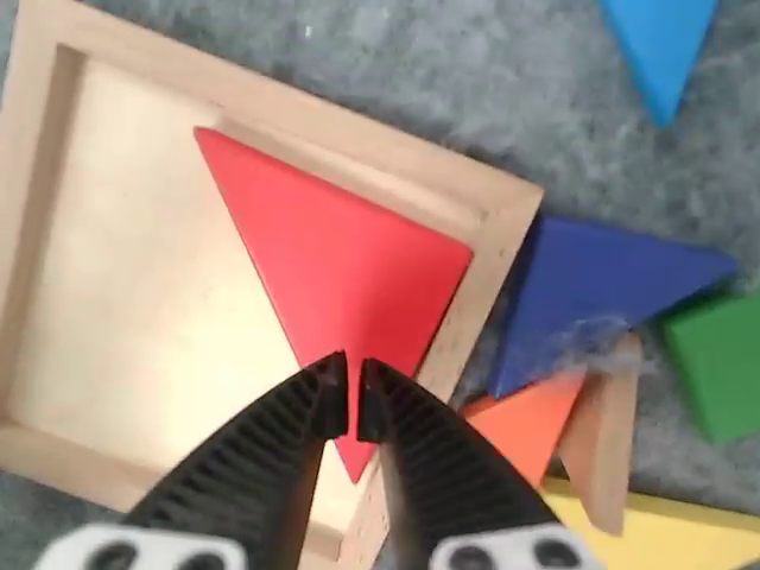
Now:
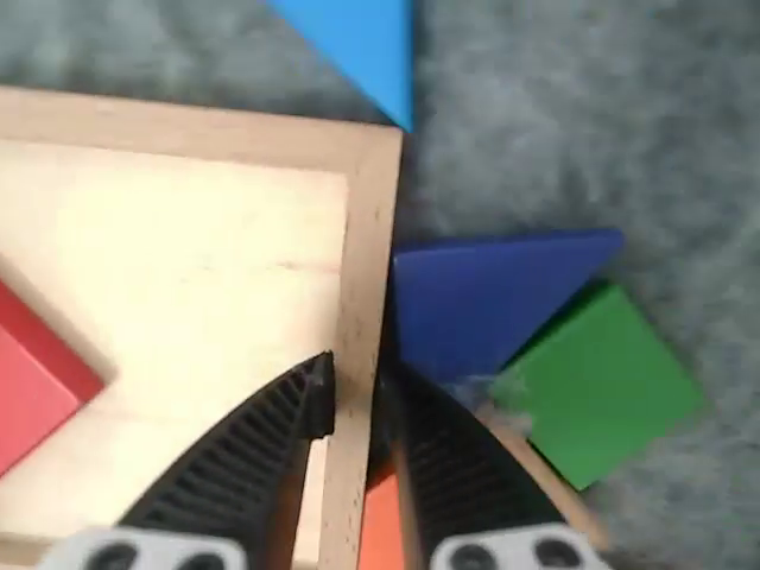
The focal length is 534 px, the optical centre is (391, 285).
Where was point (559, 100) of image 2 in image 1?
out of view
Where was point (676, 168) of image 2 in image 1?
out of view
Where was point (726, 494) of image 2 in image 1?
out of view
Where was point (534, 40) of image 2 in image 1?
out of view
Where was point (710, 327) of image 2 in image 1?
out of view
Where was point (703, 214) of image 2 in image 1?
out of view
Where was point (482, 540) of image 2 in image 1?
on the gripper
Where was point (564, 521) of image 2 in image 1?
on the gripper
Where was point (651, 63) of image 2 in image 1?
out of view
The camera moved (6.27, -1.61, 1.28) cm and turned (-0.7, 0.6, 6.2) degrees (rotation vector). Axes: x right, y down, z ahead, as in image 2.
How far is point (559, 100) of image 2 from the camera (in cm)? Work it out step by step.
Match in image 1: out of view, so can't triangulate
Depth by eye: about 10.9 cm
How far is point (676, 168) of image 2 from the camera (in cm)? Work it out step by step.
Match in image 1: out of view, so can't triangulate
Depth by eye: about 11.2 cm
